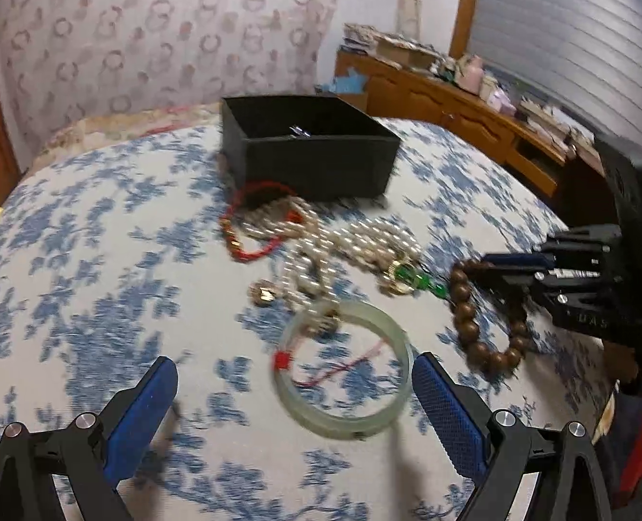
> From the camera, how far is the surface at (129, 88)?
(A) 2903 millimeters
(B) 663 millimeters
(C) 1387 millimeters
(C) 1387 millimeters
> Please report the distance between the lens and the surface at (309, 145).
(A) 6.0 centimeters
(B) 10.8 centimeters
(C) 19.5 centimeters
(C) 19.5 centimeters
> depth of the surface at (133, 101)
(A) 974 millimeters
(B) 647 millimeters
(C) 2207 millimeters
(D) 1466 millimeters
(D) 1466 millimeters
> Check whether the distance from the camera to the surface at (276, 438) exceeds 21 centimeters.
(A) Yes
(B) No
(B) No
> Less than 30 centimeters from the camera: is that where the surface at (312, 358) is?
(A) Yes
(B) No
(A) Yes
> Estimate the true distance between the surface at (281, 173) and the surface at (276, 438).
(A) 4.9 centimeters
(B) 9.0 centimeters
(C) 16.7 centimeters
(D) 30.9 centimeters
(C) 16.7 centimeters
